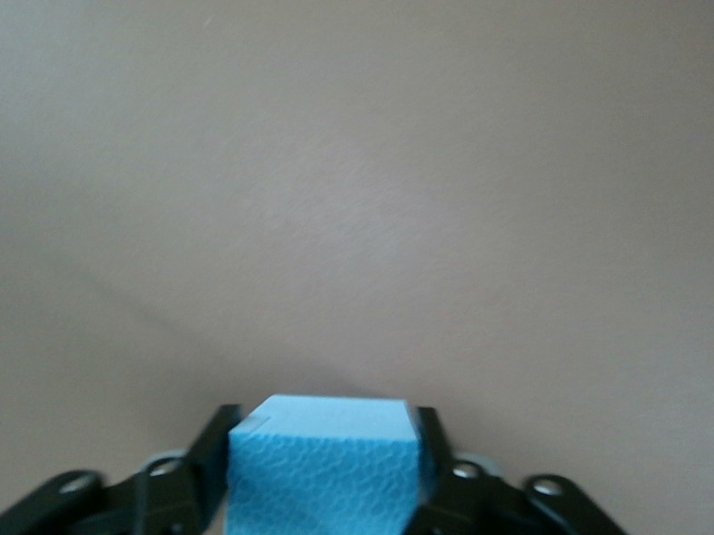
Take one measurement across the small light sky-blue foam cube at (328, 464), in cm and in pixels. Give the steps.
True size ≈ 5.7 cm
Opposite edges: (229, 464), (417, 464)
Size in the image = 417 - 229 = 188 px
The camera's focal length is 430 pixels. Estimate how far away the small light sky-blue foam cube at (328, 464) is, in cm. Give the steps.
Depth = focal length × true size / size in the image = 430 × 5.7 / 188 = 13.0 cm
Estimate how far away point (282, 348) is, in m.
0.193
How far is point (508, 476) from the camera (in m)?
0.186
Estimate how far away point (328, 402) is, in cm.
17.7
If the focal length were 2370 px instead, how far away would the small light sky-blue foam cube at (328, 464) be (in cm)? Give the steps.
Depth = focal length × true size / size in the image = 2370 × 5.7 / 188 = 71.9 cm
